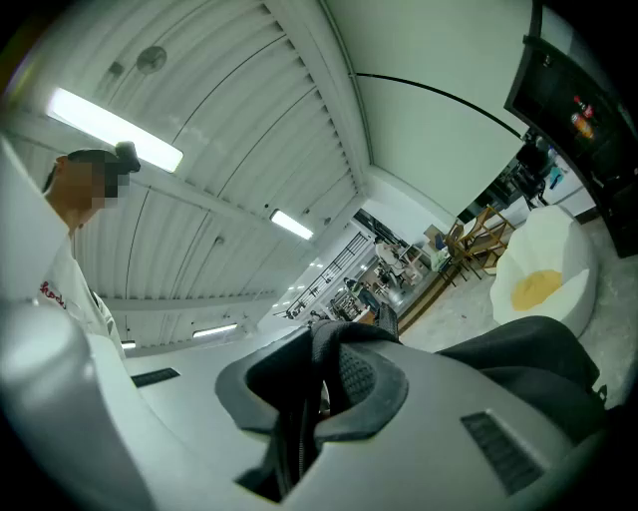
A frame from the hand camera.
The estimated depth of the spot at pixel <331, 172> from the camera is 103 inches.
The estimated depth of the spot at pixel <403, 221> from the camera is 130 inches.
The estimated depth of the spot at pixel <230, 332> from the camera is 165 inches.
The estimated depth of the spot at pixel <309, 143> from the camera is 74 inches.
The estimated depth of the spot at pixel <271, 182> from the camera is 77 inches.
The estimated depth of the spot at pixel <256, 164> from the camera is 64 inches.
